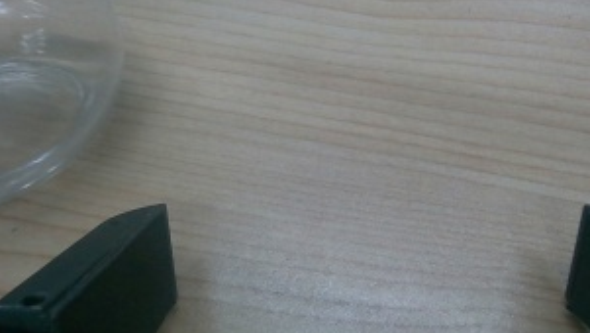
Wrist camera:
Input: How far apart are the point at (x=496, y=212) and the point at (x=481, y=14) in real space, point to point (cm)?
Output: approximately 7 centimetres
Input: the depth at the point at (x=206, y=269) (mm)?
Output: approximately 105 millimetres
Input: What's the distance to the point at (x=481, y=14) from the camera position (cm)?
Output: approximately 14 centimetres
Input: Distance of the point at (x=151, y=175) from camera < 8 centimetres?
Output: no
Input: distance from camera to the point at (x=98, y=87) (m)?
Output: approximately 0.14 metres
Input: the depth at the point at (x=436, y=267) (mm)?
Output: approximately 100 millimetres
